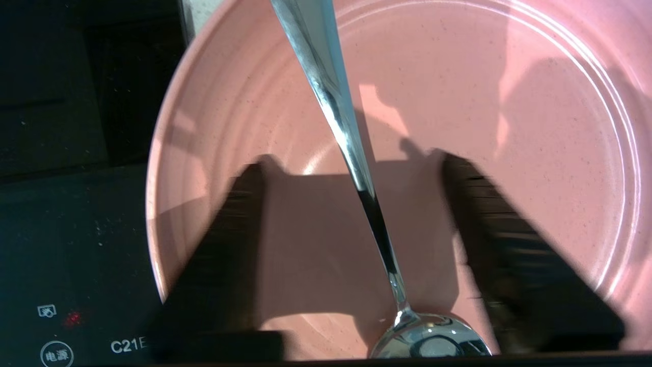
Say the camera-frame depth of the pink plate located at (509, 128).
roughly 12.7 cm
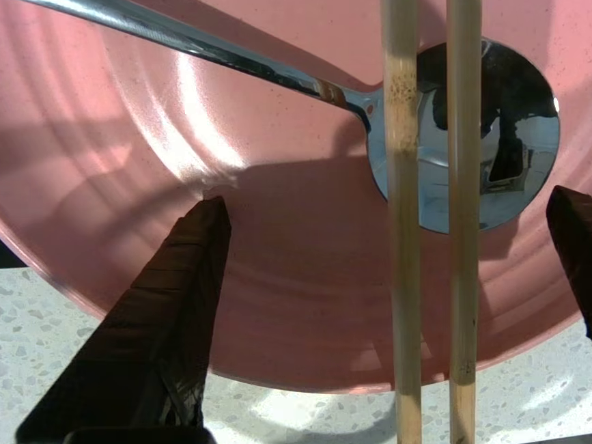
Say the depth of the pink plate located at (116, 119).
roughly 12.3 cm
